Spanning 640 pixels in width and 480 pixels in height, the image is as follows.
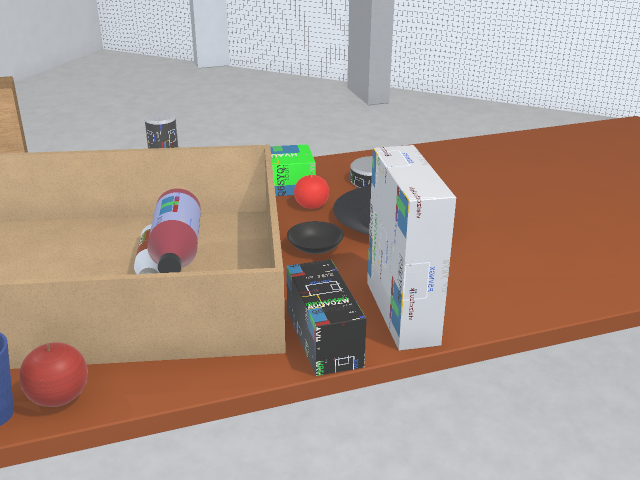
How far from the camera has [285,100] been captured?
3.800 metres

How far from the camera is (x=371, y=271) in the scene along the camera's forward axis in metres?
1.052

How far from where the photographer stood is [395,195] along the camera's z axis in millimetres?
897

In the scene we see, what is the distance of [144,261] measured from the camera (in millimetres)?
1049

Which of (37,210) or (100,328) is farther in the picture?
(37,210)

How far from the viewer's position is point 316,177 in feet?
4.183

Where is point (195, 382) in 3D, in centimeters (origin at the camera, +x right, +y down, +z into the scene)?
(-14.8, 16.9, 89.1)

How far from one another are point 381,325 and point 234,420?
87.7 cm

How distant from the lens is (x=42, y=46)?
417.8 cm

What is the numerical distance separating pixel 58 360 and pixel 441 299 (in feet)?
1.477

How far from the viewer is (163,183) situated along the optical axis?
1.235 metres

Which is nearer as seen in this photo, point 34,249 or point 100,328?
point 100,328

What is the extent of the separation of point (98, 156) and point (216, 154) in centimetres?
18.7

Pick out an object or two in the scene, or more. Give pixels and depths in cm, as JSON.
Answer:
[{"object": "box", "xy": [326, 317], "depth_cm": 88.1}, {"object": "bowl", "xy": [315, 236], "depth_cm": 119.6}]

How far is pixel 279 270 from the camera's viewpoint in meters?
0.884

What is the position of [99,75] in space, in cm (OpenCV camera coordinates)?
(-122.2, -91.2, 416.2)

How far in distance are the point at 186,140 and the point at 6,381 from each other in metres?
2.586
